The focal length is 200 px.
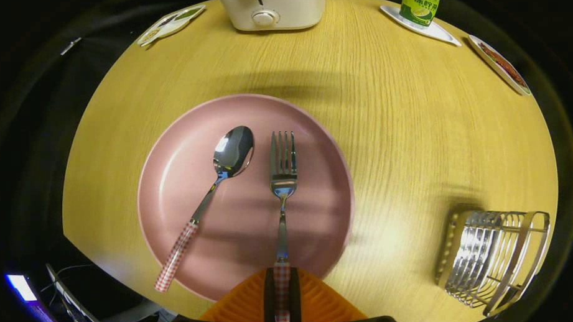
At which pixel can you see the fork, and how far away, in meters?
(282, 167), 0.169 meters

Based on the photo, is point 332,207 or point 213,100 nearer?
point 332,207

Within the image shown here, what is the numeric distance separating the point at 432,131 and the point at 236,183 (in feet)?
0.658

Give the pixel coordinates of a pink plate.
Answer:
[316, 148]

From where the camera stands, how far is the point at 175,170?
0.183 m

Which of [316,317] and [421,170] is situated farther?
[421,170]

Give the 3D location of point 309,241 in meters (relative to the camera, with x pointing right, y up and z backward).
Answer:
(0.019, -0.074, -0.152)

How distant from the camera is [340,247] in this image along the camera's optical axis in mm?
130

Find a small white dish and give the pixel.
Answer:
(443, 34)

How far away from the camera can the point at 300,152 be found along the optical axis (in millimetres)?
173

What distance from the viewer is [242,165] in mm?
175

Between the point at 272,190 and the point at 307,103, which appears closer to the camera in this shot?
the point at 272,190

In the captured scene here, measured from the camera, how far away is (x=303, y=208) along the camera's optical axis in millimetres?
160

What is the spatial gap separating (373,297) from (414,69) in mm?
292

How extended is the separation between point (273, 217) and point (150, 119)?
0.215m

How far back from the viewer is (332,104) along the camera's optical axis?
7.42 inches

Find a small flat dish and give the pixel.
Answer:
[500,64]

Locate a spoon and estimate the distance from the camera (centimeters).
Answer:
(220, 176), 17.4 centimeters

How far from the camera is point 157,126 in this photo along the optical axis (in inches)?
8.45

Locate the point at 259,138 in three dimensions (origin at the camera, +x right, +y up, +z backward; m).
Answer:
(-0.024, 0.024, -0.182)

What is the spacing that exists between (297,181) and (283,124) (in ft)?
0.196

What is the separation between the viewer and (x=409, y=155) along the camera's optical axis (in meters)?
0.164

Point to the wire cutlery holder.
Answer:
[494, 257]
